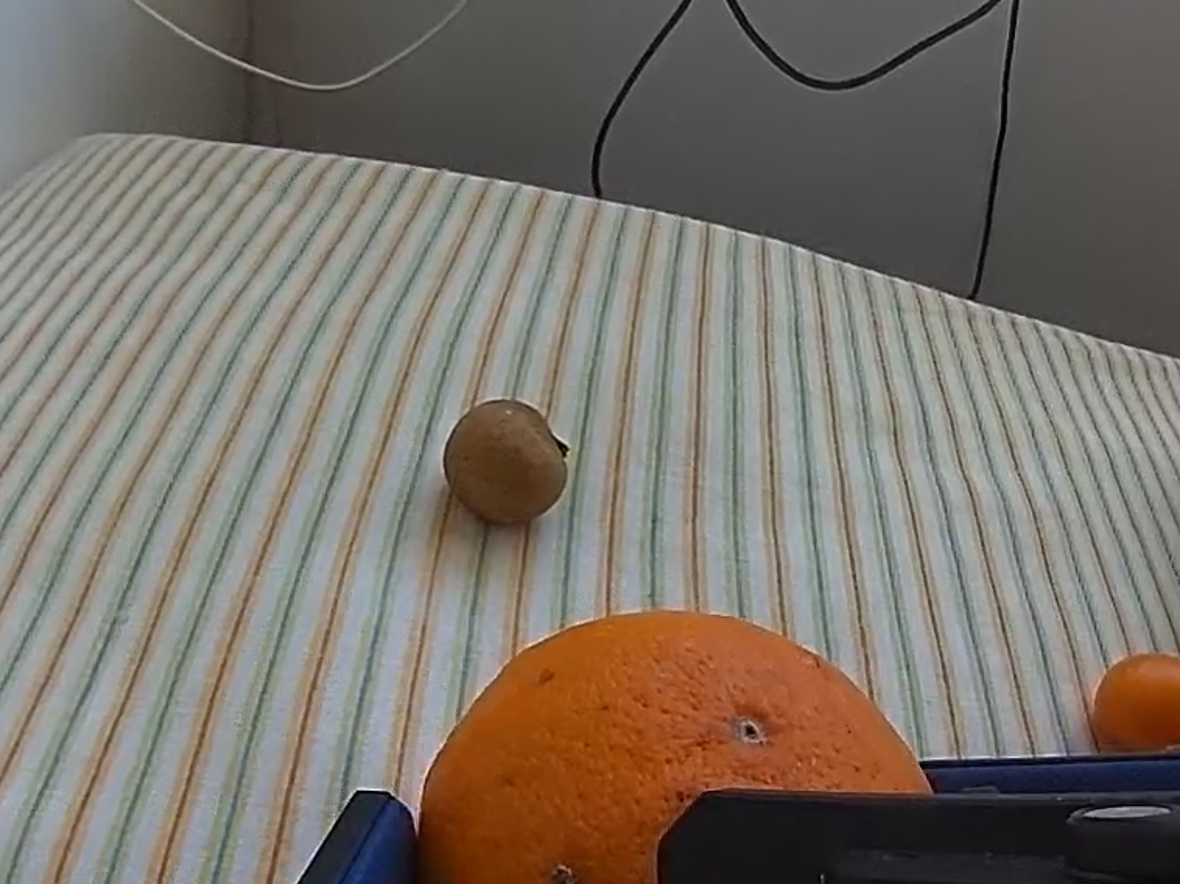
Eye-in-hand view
Seen from the camera, the big orange at <553, 796> lies at a depth of 0.10 meters.
The picture puts the brown round fruit at <502, 452> at a depth of 0.19 meters.
